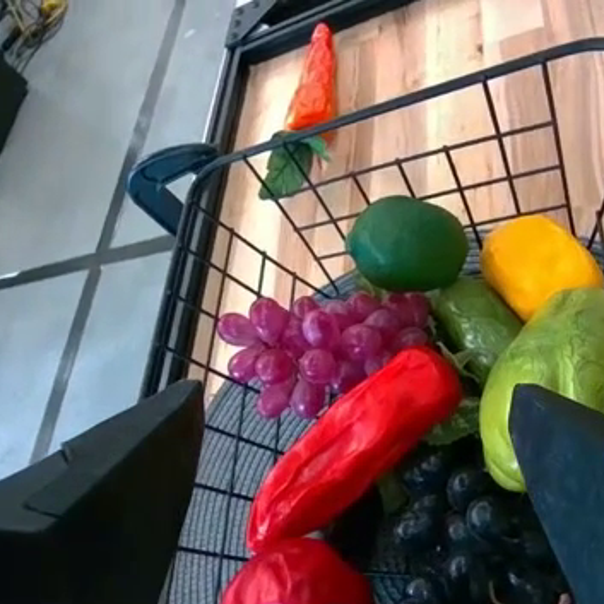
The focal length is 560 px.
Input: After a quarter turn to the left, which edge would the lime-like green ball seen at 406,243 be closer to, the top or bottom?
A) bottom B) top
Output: B
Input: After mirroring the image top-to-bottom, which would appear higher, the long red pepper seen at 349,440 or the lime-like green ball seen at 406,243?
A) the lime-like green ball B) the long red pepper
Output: B
